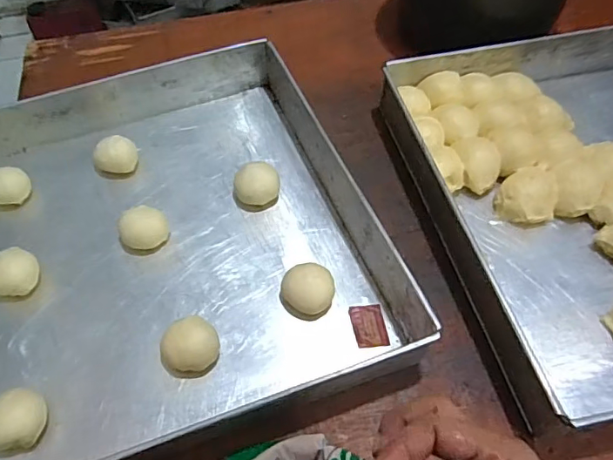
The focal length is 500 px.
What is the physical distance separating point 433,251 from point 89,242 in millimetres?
355

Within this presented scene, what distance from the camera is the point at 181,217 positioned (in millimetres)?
536

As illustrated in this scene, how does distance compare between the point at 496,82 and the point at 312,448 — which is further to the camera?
the point at 496,82

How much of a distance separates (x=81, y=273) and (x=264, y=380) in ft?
0.72

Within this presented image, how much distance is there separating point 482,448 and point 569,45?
0.58 m

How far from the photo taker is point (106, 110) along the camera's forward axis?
1.943 feet

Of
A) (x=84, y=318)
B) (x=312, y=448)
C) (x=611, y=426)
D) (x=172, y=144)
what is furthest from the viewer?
(x=172, y=144)

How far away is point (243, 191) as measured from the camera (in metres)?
0.53

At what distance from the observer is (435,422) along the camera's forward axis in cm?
25.4

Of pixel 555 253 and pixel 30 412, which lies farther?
pixel 555 253

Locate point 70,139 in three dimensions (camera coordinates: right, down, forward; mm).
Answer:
(-287, -110, 597)

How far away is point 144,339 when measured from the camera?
45.6 cm

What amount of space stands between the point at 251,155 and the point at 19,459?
0.38m

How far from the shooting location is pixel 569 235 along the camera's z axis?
53.6 centimetres

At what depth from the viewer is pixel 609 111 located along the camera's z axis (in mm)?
667

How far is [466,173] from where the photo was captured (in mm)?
547

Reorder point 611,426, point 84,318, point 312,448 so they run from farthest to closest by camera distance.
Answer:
point 84,318, point 611,426, point 312,448

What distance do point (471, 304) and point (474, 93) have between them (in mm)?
270

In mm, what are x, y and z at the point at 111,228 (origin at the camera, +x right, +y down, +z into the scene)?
(-208, -1, 525)

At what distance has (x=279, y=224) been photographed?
53.4cm

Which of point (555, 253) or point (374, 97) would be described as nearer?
point (555, 253)

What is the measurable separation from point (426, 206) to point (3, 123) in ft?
1.59

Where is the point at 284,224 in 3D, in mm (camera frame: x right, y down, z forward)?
(-24, -6, 533)
